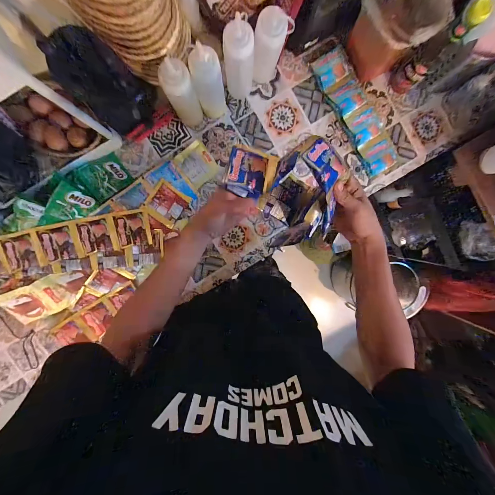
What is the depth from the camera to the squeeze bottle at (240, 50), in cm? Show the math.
Opposite edges: (238, 12), (238, 99)
Actual span across the line of sight ≈ 17.7 cm
Apparent span = 99 − 12 = 87 px
Focal length ≈ 240 px
Distance = focal length × actual span ÷ apparent span = 240 × 17.7 ÷ 87 = 48.8 cm
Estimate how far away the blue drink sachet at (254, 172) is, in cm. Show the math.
Opposite edges: (257, 150), (241, 197)
Actual span across the line of sight ≈ 8.3 cm
Apparent span = √((257 − 241)² + (197 − 150)²) = 50 px
Distance = focal length × actual span ÷ apparent span = 240 × 8.3 ÷ 50 = 39.8 cm
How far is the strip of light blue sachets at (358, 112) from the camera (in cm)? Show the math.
Opposite edges: (325, 54), (386, 170)
Actual span across the line of sight ≈ 31.5 cm
Apparent span = √((386 − 325)² + (170 − 54)²) = 131 px
Distance = focal length × actual span ÷ apparent span = 240 × 31.5 ÷ 131 = 57.7 cm
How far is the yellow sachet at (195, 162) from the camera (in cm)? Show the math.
Opposite edges: (184, 149), (209, 181)
Actual span across the line of sight ≈ 9.9 cm
Apparent span = √((209 − 184)² + (181 − 149)²) = 41 px
Distance = focal length × actual span ÷ apparent span = 240 × 9.9 ÷ 41 = 58.0 cm
